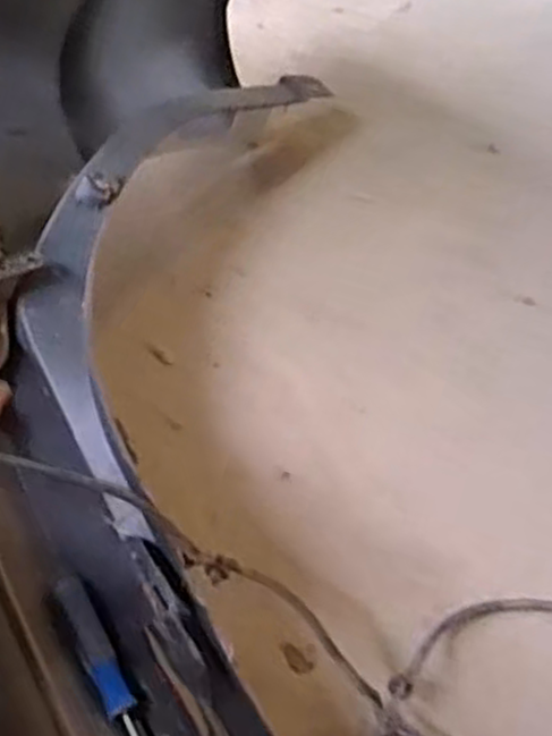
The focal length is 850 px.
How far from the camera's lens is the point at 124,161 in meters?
0.734

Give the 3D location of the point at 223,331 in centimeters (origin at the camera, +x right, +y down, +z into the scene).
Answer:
(-5.2, -3.6, 81.6)

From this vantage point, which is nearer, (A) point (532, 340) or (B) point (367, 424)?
(B) point (367, 424)

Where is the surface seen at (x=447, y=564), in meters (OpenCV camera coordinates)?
(0.137, 0.159, 0.717)

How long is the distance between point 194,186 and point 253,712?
0.545 metres

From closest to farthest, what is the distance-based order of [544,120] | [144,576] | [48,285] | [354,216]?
1. [144,576]
2. [48,285]
3. [354,216]
4. [544,120]

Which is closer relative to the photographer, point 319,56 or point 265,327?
point 265,327

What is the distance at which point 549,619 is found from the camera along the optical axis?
0.687 metres

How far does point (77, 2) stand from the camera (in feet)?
2.737

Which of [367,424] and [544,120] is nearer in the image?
[367,424]

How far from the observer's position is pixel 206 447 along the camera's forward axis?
2.453ft

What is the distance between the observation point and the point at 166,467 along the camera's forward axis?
72.6cm

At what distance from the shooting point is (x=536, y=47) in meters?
1.119

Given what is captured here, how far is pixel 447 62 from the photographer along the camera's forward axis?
1.080m

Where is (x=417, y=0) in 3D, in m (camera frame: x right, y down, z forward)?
(0.190, -0.502, 1.166)

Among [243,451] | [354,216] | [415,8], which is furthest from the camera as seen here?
[415,8]

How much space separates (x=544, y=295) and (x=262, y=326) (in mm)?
291

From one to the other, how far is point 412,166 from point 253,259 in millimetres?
233

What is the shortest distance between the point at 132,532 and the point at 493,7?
0.917m

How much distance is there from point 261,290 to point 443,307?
18.9 cm

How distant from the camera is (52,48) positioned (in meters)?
0.836

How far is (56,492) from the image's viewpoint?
625mm
